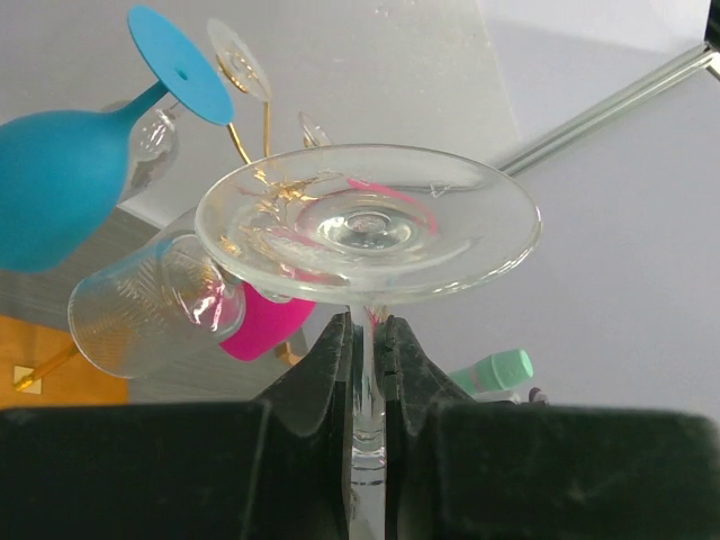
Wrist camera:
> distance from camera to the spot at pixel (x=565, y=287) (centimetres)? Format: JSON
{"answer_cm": 85.4}
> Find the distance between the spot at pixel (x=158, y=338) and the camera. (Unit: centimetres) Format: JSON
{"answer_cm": 26.8}
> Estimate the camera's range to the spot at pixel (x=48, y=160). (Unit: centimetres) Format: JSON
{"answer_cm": 28.0}
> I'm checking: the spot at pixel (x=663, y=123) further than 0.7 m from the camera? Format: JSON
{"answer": true}
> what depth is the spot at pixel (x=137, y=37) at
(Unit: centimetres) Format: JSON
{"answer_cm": 25.1}
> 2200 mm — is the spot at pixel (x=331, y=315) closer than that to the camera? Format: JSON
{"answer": true}
